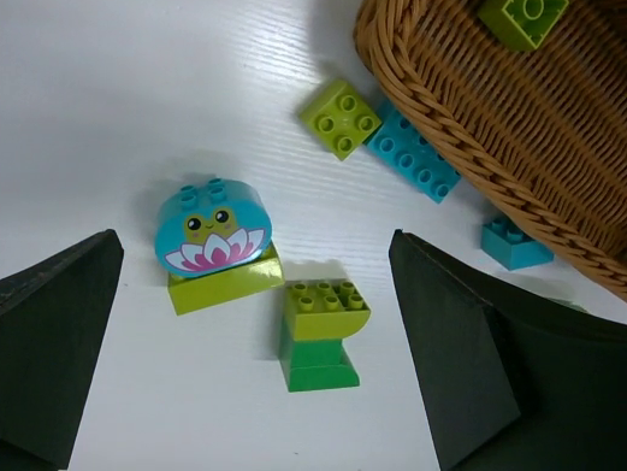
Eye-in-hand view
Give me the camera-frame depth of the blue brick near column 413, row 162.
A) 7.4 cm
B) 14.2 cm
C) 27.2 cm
C
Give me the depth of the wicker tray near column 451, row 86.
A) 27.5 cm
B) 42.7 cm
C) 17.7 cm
A
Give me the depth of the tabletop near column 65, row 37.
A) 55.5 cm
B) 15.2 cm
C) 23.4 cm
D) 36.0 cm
C
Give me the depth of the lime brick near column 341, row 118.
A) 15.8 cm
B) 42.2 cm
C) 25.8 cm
C
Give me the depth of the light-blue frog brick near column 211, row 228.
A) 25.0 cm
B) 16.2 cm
A
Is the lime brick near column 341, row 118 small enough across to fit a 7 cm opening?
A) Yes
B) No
A
